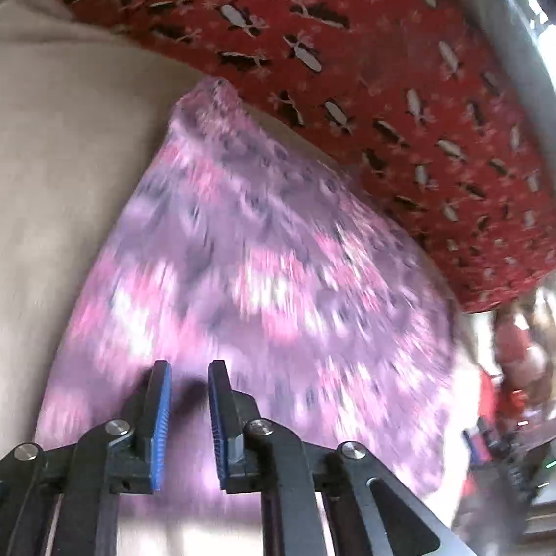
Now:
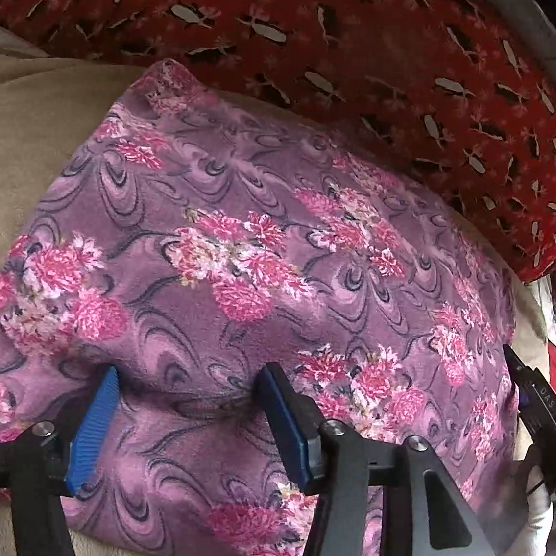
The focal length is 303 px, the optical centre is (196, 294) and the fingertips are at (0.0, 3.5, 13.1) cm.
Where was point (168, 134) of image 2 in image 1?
[217, 162]
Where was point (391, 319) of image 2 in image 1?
[368, 345]
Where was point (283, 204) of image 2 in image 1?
[306, 244]
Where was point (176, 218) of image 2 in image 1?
[236, 254]
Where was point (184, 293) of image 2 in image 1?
[242, 320]
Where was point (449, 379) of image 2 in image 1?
[399, 390]
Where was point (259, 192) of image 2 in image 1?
[291, 233]
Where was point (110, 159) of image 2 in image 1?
[184, 192]
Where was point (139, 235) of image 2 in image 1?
[209, 266]
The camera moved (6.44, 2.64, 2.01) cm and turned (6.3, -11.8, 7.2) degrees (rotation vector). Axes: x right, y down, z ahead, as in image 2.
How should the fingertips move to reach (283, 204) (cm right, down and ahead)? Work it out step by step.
Same point in image 1: (306, 244)
Lens distortion: small
Without the rotation = (306, 244) rotated by (-6.3, 11.8, -7.2) degrees = (375, 256)
Disparity in x = 375 - 283 = 92 px
Pixels from centre = 375 - 196 = 179 px
Depth = (focal length × move right - pixels from centre × move ahead) / disparity = (303 × 6.44 - 179 × 2.01) / 92 = (1951.32 - 359.79) / 92 = 1591.53 / 92 = 17.3 cm
Right of the camera ≈ 5.3 cm
Down from the camera ≈ -5.5 cm
Offset = (right, down, depth) - fingertips = (5.3, -5.5, 17.3) - (0.0, 3.5, 13.1) = (5.3, -9.0, 4.2) cm
Would the fingertips close on that exact spot? no
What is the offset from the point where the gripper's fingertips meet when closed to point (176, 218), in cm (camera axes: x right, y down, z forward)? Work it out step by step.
Same point in image 1: (236, 254)
Lens distortion: small
Without the rotation = (236, 254) rotated by (-6.3, 11.8, -7.2) degrees = (298, 278)
Disparity in x = 298 - 176 = 122 px
Pixels from centre = 298 - 196 = 102 px
Depth = (focal length × move right - pixels from centre × move ahead) / disparity = (303 × 6.44 - 102 × 2.01) / 122 = (1951.32 - 205.02) / 122 = 1746.3 / 122 = 14.3 cm
Right of the camera = (x - centre x) × depth / focal length = (176 - 196) × 14.3 / 303 = -0.9 cm
Down from the camera = (y - centre y) × depth / focal length = (218 - 294) × 14.3 / 303 = -3.6 cm
Offset = (right, down, depth) - fingertips = (-0.9, -3.6, 14.3) - (0.0, 3.5, 13.1) = (-0.9, -7.1, 1.2) cm
Would the fingertips close on that exact spot? no
